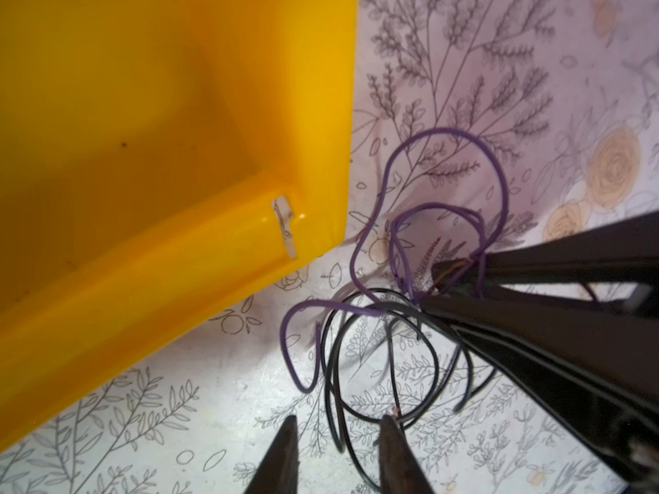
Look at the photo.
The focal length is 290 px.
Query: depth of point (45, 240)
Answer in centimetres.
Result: Around 8.3 cm
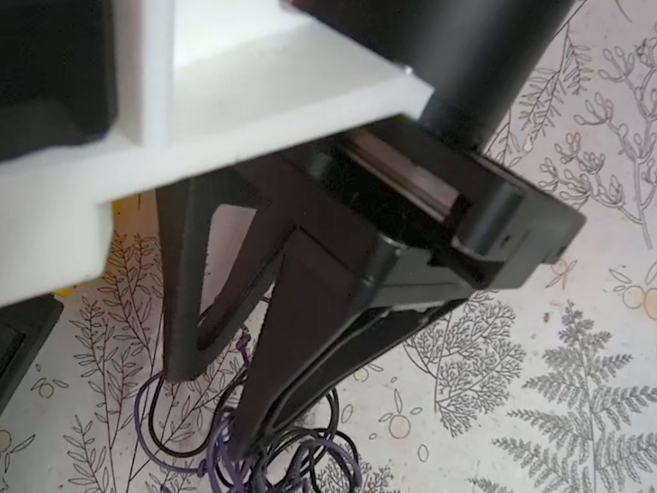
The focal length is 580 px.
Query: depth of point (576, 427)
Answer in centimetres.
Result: Around 24.5 cm
